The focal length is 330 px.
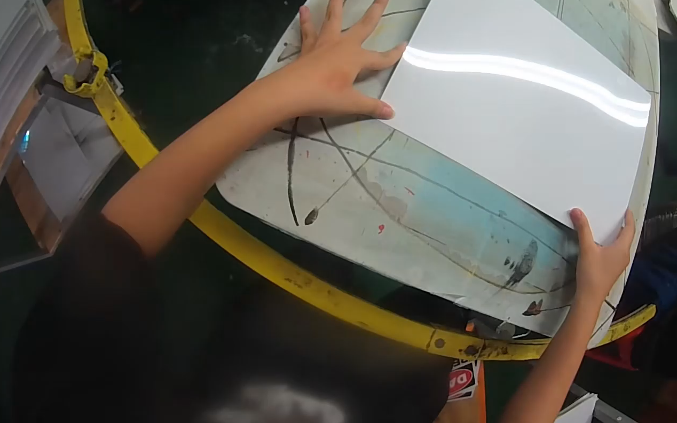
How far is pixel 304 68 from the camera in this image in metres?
0.240

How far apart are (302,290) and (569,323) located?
357 millimetres

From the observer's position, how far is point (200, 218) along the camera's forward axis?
44.5 centimetres

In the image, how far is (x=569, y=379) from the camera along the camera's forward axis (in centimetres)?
28.3

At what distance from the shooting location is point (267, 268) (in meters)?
0.451

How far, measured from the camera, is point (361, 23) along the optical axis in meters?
0.268

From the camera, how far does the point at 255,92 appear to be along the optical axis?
22.8 cm

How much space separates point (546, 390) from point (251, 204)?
1.272ft

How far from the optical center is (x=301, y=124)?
1.000ft

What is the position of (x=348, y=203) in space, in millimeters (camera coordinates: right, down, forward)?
(10, -7, 312)

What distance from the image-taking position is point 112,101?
412 mm

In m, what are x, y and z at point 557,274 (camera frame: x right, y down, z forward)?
(0.276, 0.082, 0.343)

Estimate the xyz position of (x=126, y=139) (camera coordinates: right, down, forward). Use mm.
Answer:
(-331, -107, 422)

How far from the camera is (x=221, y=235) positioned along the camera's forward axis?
448 millimetres
